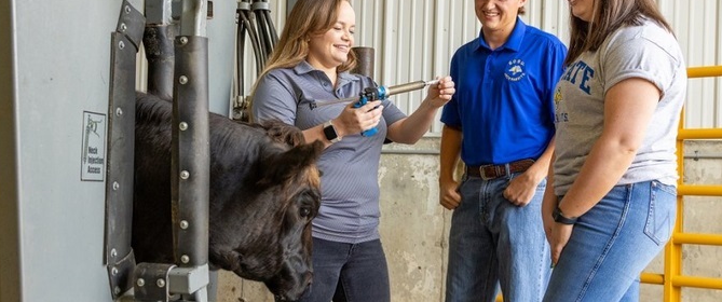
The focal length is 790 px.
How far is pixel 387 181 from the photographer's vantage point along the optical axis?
4.65 meters

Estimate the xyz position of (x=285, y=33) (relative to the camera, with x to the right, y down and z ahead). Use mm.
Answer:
(-231, -357, 2414)

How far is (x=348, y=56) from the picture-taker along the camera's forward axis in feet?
8.21

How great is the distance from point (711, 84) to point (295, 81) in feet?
9.26

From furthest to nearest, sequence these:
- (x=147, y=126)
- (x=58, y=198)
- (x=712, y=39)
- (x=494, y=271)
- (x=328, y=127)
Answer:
(x=712, y=39) → (x=494, y=271) → (x=328, y=127) → (x=147, y=126) → (x=58, y=198)

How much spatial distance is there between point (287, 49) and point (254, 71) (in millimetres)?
2599

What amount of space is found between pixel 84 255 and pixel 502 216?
1489 millimetres

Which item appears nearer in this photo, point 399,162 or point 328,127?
point 328,127

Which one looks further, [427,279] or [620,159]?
[427,279]

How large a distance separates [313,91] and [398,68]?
2405 mm

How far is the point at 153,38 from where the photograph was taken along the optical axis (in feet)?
5.04

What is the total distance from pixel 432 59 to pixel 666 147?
2.83m

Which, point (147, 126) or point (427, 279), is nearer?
point (147, 126)

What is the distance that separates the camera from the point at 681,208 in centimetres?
367

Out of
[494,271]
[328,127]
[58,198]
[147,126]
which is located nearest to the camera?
[58,198]

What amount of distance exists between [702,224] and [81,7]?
374 cm

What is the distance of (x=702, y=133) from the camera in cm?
353

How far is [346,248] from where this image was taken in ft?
7.35

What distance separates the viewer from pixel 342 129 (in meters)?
2.14

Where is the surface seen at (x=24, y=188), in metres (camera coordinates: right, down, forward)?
(-0.50, 0.06, 1.16)

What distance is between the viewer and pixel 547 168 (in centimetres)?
249

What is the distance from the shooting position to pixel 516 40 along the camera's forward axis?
2611 millimetres

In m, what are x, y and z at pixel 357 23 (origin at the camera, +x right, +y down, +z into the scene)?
(-0.02, -0.77, 4.79)
